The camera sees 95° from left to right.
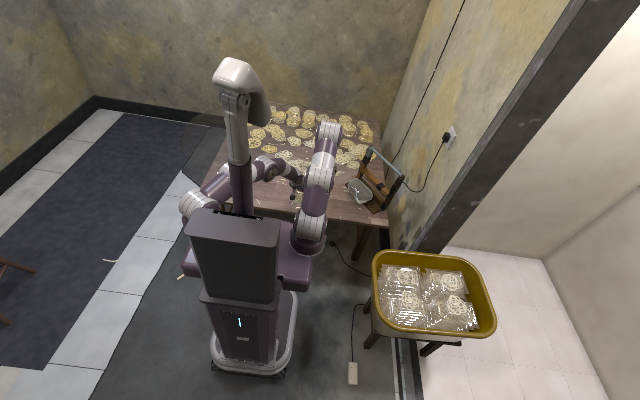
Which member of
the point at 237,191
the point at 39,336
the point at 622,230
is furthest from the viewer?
the point at 622,230

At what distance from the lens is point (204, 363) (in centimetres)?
159.2

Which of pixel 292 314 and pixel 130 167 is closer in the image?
pixel 292 314

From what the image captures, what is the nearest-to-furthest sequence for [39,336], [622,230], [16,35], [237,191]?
[237,191] < [39,336] < [622,230] < [16,35]

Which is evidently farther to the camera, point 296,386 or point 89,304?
point 89,304

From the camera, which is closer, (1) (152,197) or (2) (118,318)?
(2) (118,318)

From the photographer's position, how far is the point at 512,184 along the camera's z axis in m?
1.84

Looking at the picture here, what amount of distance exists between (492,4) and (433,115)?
56.6 centimetres

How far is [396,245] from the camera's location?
197.8 cm

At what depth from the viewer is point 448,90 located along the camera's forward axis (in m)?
1.53

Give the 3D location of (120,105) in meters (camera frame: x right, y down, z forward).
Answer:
(-1.940, -0.919, 2.884)

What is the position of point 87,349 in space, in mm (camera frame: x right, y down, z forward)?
(-1226, 789, 1564)

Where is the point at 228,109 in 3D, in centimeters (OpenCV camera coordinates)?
(-17.3, -17.1, 56.0)

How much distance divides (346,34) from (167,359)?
2.44 m

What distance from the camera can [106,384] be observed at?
1475 millimetres

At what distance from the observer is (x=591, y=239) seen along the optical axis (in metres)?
2.00

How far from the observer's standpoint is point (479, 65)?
49.43 inches

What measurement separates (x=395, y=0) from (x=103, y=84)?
8.628 ft

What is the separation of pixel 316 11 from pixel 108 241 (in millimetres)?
2168

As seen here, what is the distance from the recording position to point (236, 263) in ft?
2.50

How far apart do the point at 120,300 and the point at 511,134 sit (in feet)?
7.05

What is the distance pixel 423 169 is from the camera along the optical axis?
5.597ft

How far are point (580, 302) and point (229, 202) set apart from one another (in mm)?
2396
